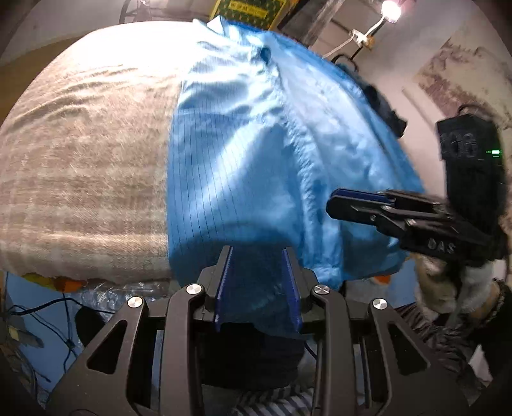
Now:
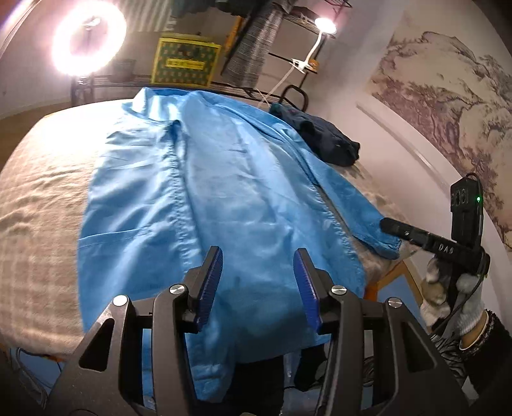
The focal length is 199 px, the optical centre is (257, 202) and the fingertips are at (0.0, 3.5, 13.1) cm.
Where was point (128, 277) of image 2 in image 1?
[249, 157]
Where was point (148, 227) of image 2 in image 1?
[261, 118]
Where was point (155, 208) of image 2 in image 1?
[264, 105]
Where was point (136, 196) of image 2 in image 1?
[237, 94]
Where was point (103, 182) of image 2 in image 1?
[201, 72]
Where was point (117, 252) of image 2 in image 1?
[229, 132]
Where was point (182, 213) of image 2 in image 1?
[292, 115]
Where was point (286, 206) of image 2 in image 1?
[366, 144]
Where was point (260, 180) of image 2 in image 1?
[340, 119]
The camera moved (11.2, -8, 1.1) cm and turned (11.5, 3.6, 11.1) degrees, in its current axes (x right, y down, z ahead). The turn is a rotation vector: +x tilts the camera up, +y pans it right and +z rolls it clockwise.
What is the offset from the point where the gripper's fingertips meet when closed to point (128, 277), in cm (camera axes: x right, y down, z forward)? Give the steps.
Match in image 1: (249, 157)
Lens distortion: too large to triangulate
Depth ≈ 16.3 cm
Right of the camera ≈ -13.2 cm
Down from the camera ≈ 7.8 cm
Offset = (right, down, depth) - fingertips = (-13.2, 7.8, 16.3) - (0.0, 3.5, 13.1) = (-13.2, 4.3, 3.2) cm
Would the fingertips close on that exact spot? no
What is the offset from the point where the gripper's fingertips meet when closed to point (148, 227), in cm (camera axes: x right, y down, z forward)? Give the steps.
Match in image 1: (261, 118)
Lens distortion: too large to triangulate
Depth ≈ 21.6 cm
Right of the camera ≈ -13.3 cm
Down from the camera ≈ 3.0 cm
Offset = (right, down, depth) - fingertips = (-13.3, 3.0, 21.6) - (0.0, 3.5, 13.1) = (-13.3, -0.5, 8.5) cm
Would the fingertips close on that exact spot? no
